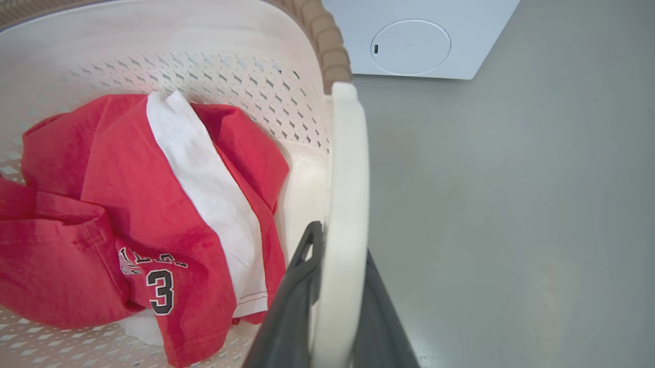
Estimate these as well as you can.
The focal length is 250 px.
How far away from the viewer does the spot at 552,152 sit?
(A) 439 millimetres
(B) 207 millimetres
(C) 97 millimetres
(D) 46 millimetres
Answer: B
Out of the spot at 517,64 and the spot at 175,212, which one is the farther away?
(A) the spot at 517,64
(B) the spot at 175,212
Answer: A
Report the depth value at the spot at 583,145.
(A) 202 millimetres
(B) 40 millimetres
(C) 118 millimetres
(D) 69 millimetres
Answer: A
At what distance from the camera does the spot at 556,349 appear?
(A) 94 millimetres
(B) 372 millimetres
(C) 743 millimetres
(D) 187 millimetres
Answer: D
The spot at 271,109: less than 320 millimetres from camera?
(A) Yes
(B) No
Answer: A
In this picture, how far from the camera is the spot at 227,129?
(A) 185 millimetres
(B) 105 millimetres
Answer: A
